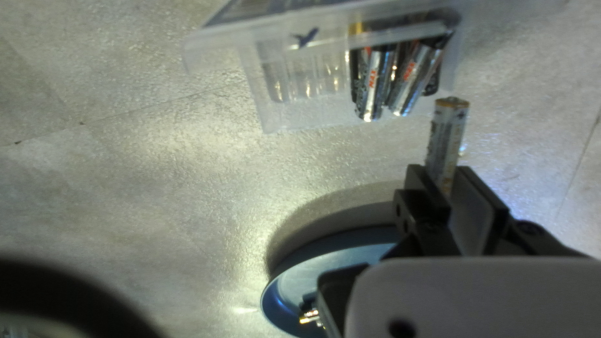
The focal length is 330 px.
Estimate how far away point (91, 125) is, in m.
0.210
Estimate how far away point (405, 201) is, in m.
0.140
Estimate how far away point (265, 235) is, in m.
0.295
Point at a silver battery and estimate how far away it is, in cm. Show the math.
Pixel: (445, 134)
Edge pixels: (429, 142), (459, 149)
Span in the image = √((459 − 429)² + (149 − 142)²) = 31 px
Physical span ≈ 1.2 cm
Depth = focal length × physical span ÷ span in the image = 330 × 1.2 ÷ 31 = 12.8 cm
